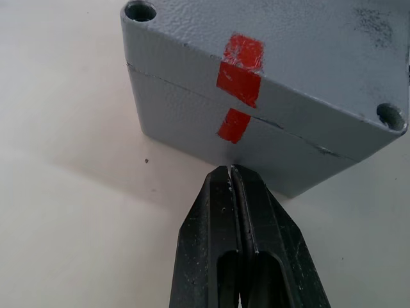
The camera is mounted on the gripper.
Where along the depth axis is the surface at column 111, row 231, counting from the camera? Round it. 4 in
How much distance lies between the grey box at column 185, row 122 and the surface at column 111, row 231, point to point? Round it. 2 in
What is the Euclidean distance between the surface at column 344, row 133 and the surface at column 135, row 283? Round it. 3 in
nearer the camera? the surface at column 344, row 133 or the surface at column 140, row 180 the surface at column 344, row 133
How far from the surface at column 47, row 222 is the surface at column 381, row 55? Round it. 5 in
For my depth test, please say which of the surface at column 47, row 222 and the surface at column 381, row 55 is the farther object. the surface at column 47, row 222
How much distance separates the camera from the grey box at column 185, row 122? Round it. 3 in
